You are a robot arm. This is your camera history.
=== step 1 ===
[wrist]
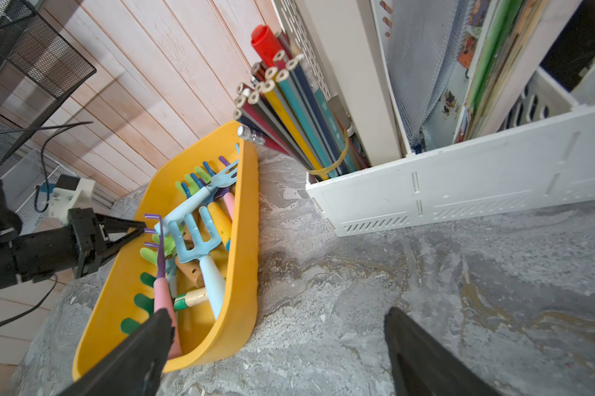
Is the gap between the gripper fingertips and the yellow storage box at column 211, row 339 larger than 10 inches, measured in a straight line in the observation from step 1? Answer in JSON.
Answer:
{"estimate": false}
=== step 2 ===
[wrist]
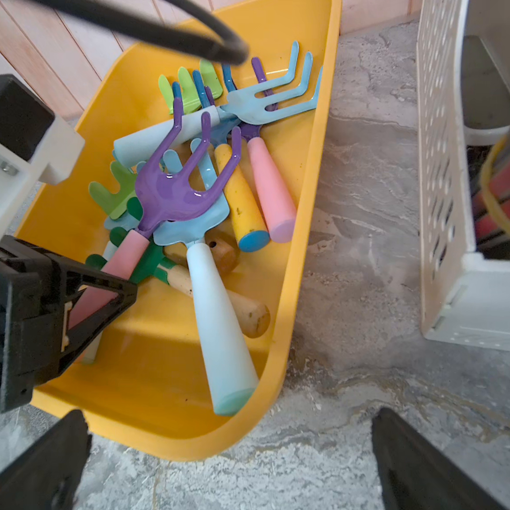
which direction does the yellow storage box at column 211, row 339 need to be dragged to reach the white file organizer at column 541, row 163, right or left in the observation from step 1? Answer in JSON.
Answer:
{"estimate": "right"}
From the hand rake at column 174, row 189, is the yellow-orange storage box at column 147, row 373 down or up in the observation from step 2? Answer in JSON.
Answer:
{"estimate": "down"}
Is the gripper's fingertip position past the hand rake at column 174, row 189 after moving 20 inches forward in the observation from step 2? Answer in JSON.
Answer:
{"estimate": true}
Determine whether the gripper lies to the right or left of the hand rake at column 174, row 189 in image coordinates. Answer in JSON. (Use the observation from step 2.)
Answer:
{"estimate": "right"}
